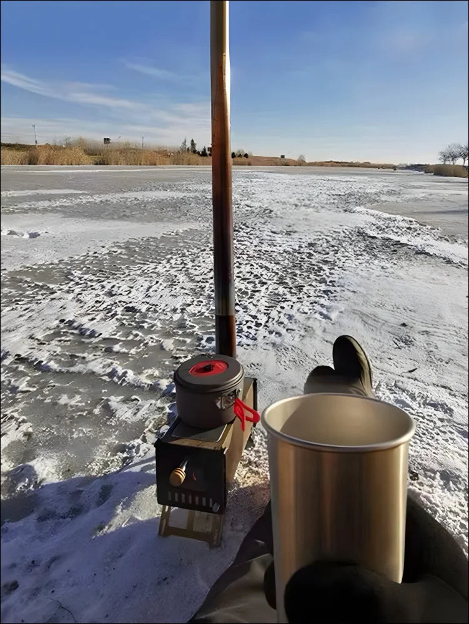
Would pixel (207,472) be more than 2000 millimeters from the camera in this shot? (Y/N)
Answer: N
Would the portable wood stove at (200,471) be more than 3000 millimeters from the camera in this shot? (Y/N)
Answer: N
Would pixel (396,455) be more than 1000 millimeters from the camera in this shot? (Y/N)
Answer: N
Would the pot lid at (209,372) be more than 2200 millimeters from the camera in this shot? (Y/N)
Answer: N
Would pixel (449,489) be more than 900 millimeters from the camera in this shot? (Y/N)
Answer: Y
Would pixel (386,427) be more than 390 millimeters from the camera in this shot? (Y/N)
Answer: Y
